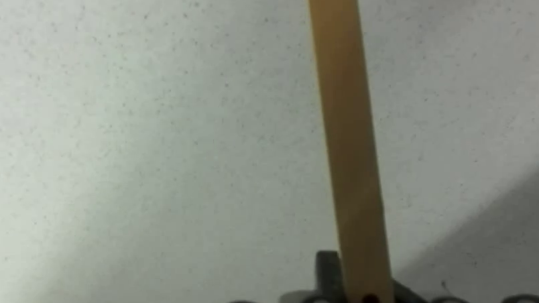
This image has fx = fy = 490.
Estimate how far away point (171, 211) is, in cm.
43.8
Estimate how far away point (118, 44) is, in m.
0.322
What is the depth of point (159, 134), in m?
0.377
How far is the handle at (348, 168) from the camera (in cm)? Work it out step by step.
True span ≈ 1.2 cm
Endpoints: (329, 171), (378, 165)
Span in pixels = √((378 - 329)² + (171 - 165)²) = 49 px
Depth = focal length × true span / span in pixels = 490 × 1.2 / 49 = 12.0 cm
